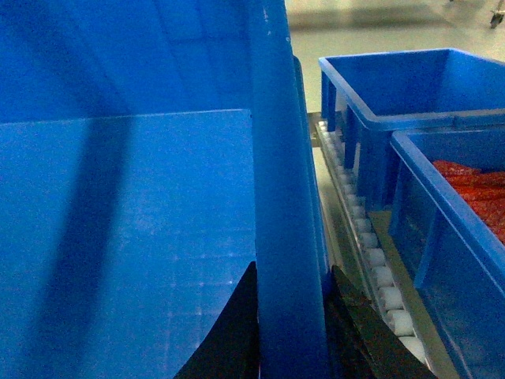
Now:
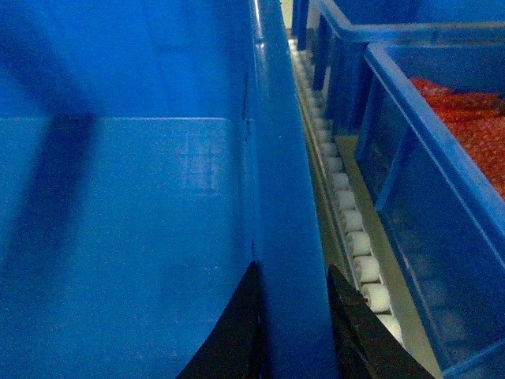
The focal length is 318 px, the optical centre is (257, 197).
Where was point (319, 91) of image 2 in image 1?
[350, 169]
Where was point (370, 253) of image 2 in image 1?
[412, 333]
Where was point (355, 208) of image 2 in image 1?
[393, 285]
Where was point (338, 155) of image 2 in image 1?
[372, 231]
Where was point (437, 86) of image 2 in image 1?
[463, 167]
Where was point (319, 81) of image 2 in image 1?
[350, 161]
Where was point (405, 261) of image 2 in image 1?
[452, 344]
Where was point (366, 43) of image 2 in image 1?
[391, 132]
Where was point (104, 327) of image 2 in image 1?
out of view
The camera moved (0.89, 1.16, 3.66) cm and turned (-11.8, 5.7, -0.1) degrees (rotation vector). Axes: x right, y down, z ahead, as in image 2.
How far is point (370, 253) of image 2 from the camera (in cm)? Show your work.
Match in image 1: (412, 333)
Lens distortion: small
With the camera's turn undone = (412, 333) rotated by (11.8, -5.7, 0.1) degrees = (366, 257)
Parallax in x = 366 - 370 = -4 px, too small to triangulate
Estimated depth: about 37.4 cm
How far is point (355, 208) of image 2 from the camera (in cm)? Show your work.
Match in image 1: (393, 285)
Lens distortion: small
With the camera's turn undone = (393, 285) rotated by (11.8, -5.7, 0.1) degrees = (353, 216)
Parallax in y = 216 - 208 = 8 px, too small to triangulate
Estimated depth: about 42.3 cm
